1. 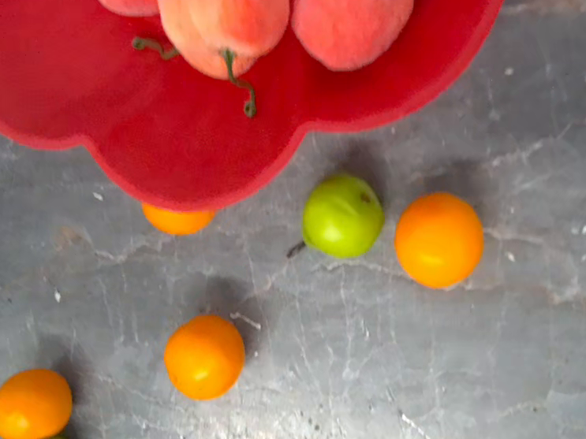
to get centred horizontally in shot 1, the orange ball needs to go left.
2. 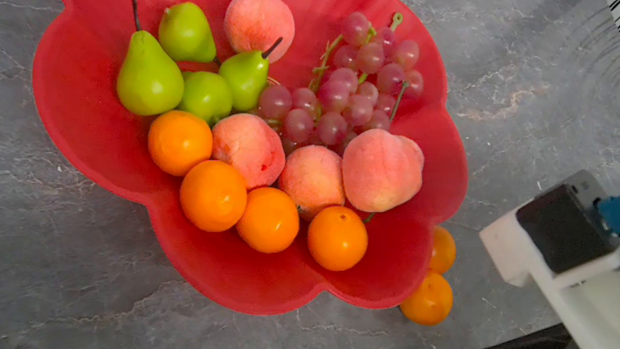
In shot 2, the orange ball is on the left.
